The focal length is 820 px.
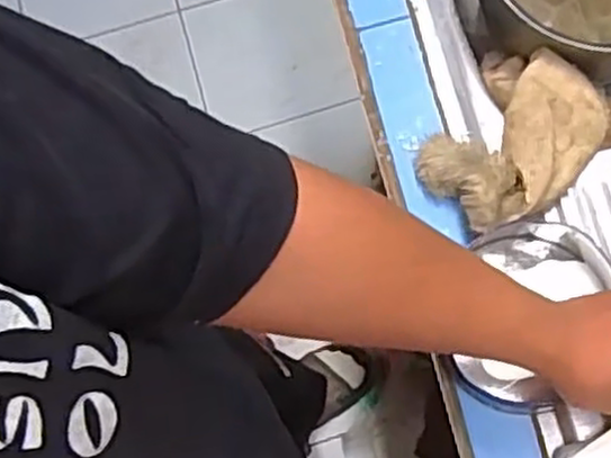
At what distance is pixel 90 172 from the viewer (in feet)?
1.03

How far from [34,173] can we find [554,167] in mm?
495

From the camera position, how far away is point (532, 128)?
2.272ft

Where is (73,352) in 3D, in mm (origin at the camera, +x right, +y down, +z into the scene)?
(-78, 44, 323)

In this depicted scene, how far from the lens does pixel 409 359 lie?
1.48m

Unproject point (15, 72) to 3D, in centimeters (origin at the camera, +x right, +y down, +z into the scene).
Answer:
(-9.0, -5.1, 29.8)

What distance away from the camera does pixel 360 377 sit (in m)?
1.48

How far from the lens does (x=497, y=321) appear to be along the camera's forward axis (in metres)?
0.44

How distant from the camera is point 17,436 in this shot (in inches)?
11.58

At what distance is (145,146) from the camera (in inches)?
12.81

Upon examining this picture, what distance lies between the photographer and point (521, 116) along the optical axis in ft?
2.32

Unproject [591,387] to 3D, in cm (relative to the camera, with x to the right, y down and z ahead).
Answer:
(18.9, 10.6, 51.3)

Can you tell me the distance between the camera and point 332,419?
1.48 meters

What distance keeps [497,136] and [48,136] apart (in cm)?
52.0
